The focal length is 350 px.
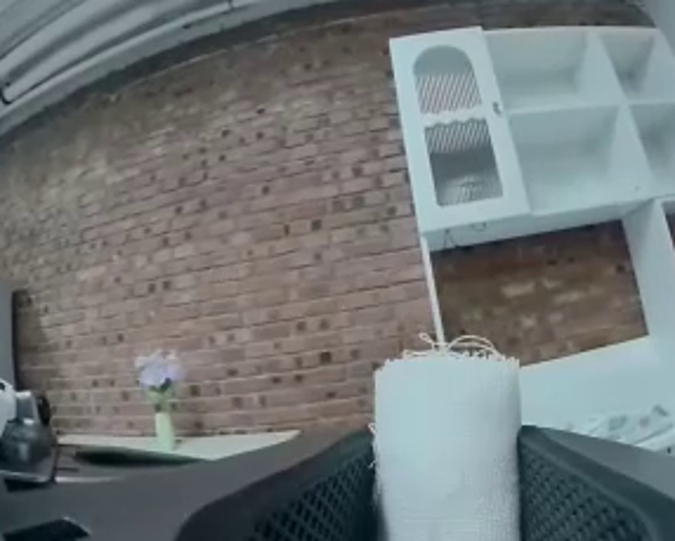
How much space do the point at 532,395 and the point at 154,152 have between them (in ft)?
5.740

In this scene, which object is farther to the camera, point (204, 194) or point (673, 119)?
point (204, 194)

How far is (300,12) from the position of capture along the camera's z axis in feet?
4.859

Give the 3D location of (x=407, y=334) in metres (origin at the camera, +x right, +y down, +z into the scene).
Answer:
(0.223, 0.213, 1.166)

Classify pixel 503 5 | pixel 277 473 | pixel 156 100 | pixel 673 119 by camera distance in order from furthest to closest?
pixel 156 100
pixel 503 5
pixel 673 119
pixel 277 473

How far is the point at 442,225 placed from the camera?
0.866 m

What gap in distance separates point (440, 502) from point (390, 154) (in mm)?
1281

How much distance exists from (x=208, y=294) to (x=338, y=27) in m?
1.219

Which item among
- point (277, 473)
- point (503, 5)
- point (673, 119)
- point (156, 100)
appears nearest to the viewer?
point (277, 473)

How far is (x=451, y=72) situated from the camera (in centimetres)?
93.5

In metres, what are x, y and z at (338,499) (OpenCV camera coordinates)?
(-0.003, 0.062, 0.091)

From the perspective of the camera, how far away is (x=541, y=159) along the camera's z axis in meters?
1.045

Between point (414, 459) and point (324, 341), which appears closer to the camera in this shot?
point (414, 459)

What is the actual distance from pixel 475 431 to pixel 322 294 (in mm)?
1175

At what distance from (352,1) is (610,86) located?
47.16 inches

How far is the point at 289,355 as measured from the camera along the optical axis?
1.267m

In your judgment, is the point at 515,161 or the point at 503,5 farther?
the point at 503,5

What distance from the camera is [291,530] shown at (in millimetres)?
75

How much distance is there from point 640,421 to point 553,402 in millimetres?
388

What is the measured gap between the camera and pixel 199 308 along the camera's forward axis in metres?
1.386

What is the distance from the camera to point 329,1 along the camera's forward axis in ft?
4.780

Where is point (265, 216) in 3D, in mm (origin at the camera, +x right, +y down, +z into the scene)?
(-268, -196, 1359)

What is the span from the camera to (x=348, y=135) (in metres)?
1.318
